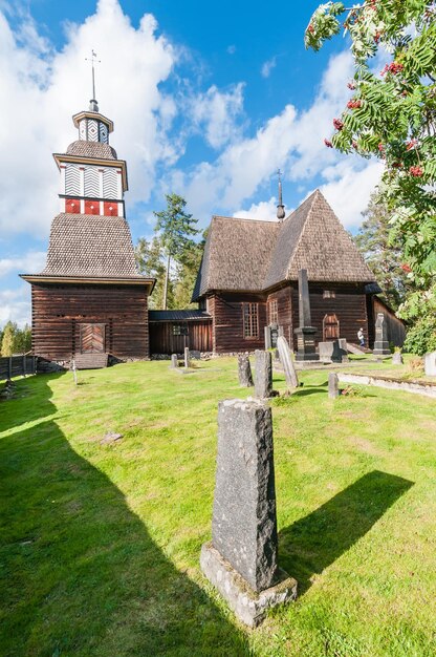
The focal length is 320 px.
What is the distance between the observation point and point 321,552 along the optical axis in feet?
10.6

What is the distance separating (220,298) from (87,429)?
1663 cm

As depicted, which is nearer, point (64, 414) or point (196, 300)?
point (64, 414)

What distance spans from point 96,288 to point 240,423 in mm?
19833

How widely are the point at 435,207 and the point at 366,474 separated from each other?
361cm

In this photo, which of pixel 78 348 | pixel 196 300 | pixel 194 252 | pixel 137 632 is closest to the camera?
pixel 137 632

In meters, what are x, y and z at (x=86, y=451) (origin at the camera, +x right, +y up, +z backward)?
(-2.47, -2.31, -6.03)

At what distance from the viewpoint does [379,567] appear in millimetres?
2980

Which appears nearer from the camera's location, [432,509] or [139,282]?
[432,509]

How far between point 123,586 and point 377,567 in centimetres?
239

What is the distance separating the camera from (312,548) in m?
3.29

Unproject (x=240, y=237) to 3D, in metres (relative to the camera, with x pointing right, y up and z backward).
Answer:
(1.79, 7.19, -25.48)

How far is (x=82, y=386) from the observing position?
41.5ft

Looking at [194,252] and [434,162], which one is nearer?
[434,162]

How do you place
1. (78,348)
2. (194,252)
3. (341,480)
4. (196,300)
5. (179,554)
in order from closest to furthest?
(179,554) → (341,480) → (78,348) → (196,300) → (194,252)

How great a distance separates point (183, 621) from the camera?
2.61 meters

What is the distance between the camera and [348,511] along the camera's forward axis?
12.4 ft

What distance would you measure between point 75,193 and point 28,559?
87.7ft

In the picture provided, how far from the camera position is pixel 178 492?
449 centimetres

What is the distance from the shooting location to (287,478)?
4.57m

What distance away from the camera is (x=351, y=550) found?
3.21 metres

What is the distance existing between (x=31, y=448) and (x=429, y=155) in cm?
842

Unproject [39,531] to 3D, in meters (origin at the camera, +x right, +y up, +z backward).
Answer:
(-2.26, -2.57, -4.07)
